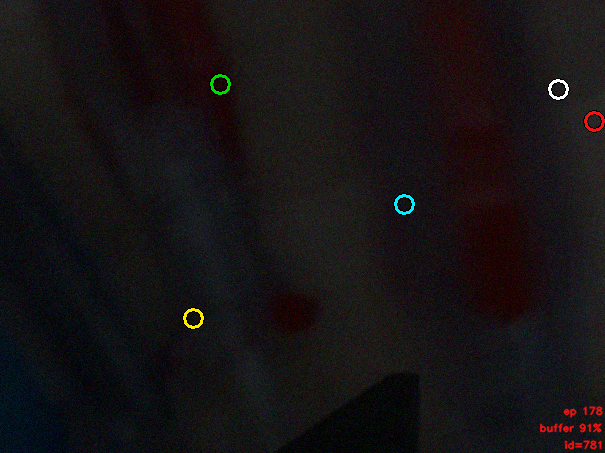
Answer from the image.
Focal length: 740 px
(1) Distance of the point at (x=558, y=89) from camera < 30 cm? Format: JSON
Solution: {"value": true}
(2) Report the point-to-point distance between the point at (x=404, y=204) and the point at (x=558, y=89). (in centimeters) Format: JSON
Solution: {"value_cm": 4}
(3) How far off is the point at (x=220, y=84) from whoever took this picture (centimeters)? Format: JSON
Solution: {"value_cm": 12}
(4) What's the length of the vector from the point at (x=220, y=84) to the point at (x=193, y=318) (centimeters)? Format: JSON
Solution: {"value_cm": 4}
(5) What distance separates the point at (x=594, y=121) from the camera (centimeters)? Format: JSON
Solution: {"value_cm": 13}
